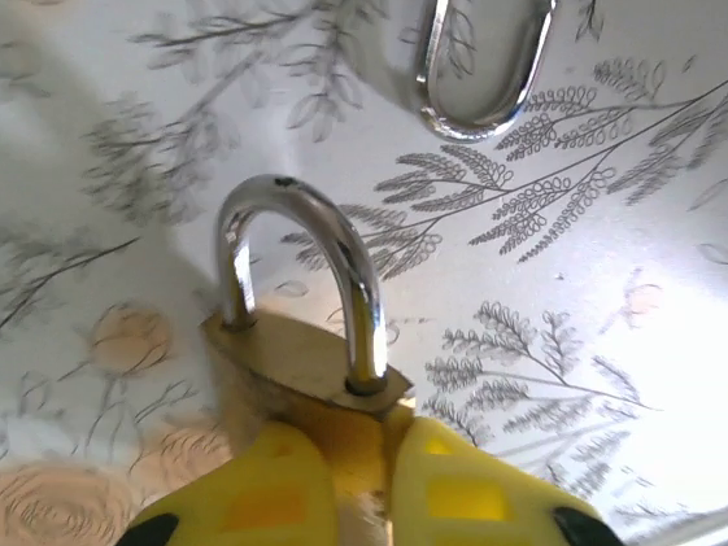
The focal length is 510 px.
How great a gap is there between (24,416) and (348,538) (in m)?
0.078

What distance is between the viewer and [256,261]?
10.7 cm

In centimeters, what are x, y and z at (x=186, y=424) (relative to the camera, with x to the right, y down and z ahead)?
(-4.3, 3.7, 12.3)

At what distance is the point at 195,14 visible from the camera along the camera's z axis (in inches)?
3.34

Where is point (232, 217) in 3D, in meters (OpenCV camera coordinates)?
(-0.025, -0.011, 0.095)

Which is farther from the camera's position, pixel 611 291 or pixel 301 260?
pixel 611 291

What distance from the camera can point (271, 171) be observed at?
0.099m

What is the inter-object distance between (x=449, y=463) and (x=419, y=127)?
0.063m

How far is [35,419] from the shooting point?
0.114 metres

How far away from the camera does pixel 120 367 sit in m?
0.112

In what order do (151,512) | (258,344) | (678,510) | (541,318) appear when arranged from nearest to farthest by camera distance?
(151,512)
(258,344)
(541,318)
(678,510)

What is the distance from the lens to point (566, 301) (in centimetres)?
12.8

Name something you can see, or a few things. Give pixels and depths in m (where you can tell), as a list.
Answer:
- flowered desk (665, 280): 0.131 m
- shackle (327, 248)
- brass padlock (295, 365): 0.095 m

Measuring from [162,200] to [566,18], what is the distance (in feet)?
0.282

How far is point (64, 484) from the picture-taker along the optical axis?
124 mm

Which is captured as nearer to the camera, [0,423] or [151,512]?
[151,512]

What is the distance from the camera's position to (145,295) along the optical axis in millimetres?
106

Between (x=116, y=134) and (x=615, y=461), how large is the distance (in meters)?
0.166
